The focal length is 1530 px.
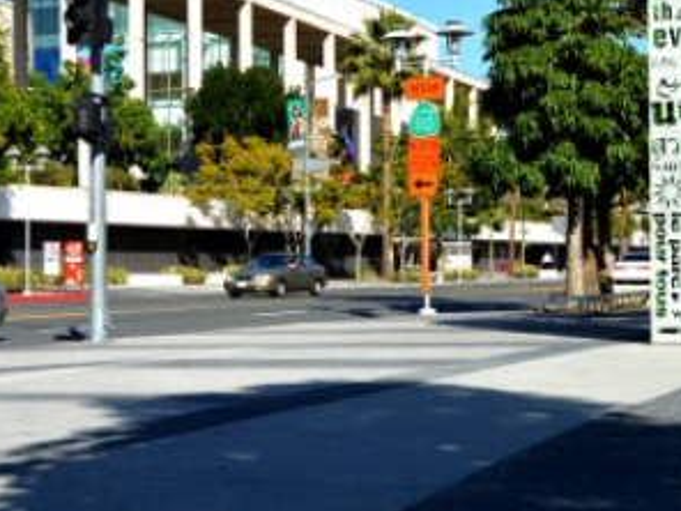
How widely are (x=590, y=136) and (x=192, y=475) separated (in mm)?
22758

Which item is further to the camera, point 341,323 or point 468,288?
point 468,288

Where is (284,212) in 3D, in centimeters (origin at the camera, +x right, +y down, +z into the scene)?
(-264, -198, 7114)

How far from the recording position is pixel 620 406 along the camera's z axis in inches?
420

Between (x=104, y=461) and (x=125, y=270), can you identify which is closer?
(x=104, y=461)

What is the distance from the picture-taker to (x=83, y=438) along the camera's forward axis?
361 inches

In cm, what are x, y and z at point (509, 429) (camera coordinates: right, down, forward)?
(102, 105, 929)

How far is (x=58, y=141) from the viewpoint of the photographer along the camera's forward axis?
6408 centimetres

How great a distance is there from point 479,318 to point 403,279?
4766 cm

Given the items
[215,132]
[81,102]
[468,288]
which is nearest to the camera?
[81,102]

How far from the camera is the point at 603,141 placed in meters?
29.5

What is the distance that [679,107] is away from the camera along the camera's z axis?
1802cm

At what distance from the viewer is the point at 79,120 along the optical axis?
18.7m

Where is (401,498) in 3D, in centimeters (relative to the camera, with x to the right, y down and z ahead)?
(27, 108, 676)

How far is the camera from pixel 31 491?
7.03m

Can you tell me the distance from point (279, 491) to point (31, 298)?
38.4m

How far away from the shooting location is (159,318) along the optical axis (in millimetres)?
28513

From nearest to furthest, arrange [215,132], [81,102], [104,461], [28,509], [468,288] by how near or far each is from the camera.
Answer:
[28,509] → [104,461] → [81,102] → [468,288] → [215,132]

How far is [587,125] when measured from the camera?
95.5 feet

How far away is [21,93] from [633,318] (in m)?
32.4

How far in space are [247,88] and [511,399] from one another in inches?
2533

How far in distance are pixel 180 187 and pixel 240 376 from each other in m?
57.1

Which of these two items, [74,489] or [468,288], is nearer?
[74,489]
